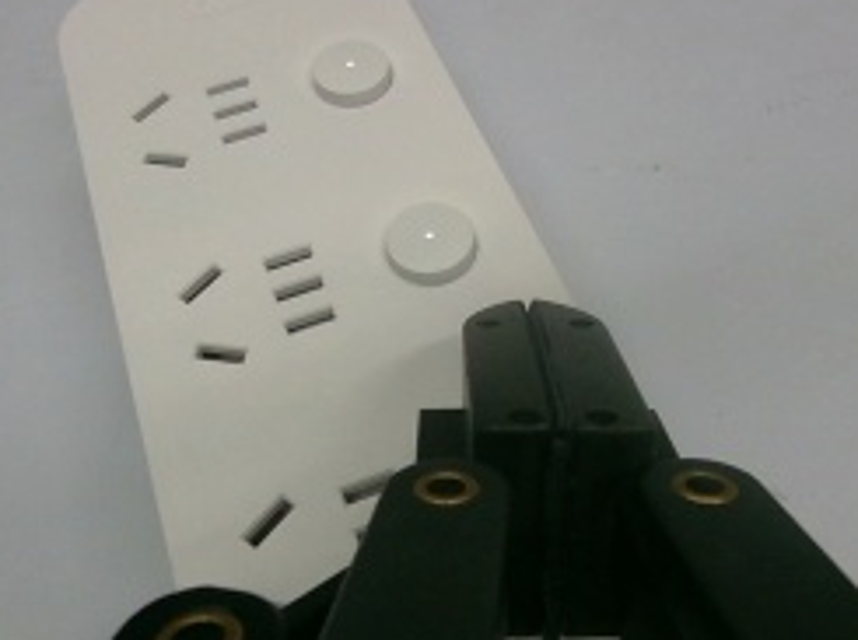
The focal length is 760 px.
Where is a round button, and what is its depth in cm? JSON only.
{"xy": [351, 68], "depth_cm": 14.5}
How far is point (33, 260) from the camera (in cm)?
16.6
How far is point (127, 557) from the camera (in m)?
0.14
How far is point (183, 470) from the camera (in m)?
0.11
